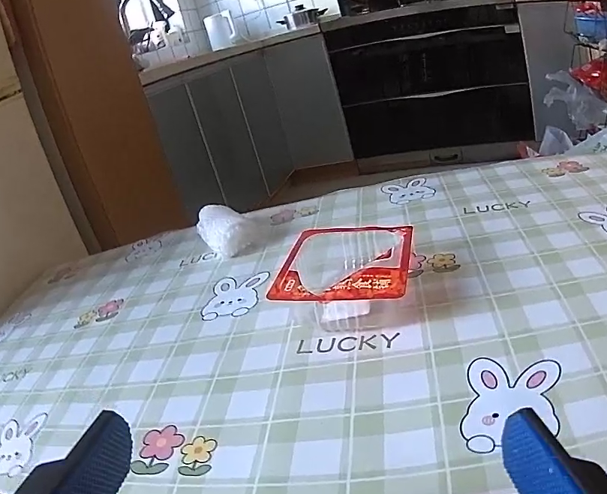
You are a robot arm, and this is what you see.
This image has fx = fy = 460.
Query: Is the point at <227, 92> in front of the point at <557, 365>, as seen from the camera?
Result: No.
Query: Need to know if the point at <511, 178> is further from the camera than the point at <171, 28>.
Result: No.
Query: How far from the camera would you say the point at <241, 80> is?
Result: 1.95 m.
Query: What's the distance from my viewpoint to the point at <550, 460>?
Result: 0.08 m.
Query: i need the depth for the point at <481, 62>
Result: 1.90 m.
